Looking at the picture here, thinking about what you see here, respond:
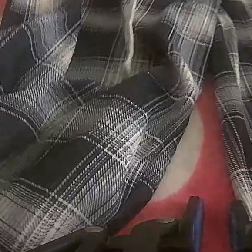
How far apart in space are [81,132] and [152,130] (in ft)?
0.12

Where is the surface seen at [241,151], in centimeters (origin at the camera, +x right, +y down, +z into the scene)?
(6.4, 1.4, 17.7)

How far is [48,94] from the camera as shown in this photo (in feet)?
0.56

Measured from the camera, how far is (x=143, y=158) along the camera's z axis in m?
0.16

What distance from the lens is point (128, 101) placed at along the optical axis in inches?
6.67

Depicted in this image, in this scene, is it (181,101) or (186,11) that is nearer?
(181,101)

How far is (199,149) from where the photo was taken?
0.18m

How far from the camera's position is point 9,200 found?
13.3 cm

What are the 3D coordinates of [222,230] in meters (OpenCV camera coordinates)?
(0.047, 0.053, 0.155)

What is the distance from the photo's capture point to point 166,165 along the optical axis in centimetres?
17.1

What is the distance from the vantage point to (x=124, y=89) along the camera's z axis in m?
0.18

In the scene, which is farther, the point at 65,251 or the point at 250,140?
the point at 250,140

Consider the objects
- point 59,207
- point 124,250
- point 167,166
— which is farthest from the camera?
point 167,166

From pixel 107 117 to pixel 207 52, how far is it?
0.10 metres

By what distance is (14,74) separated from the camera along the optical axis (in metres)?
0.18

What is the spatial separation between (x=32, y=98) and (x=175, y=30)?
10.8 cm

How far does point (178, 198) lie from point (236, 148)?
4.5 centimetres

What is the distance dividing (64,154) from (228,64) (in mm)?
127

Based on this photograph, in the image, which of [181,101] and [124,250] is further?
[181,101]

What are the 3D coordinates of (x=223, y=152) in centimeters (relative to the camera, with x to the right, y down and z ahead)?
(5.6, 1.6, 18.5)

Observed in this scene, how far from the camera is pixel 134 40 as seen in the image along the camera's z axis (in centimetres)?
21.7

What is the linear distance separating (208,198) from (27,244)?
0.10 meters

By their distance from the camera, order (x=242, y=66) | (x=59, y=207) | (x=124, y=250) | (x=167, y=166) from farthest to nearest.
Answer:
(x=242, y=66), (x=167, y=166), (x=59, y=207), (x=124, y=250)
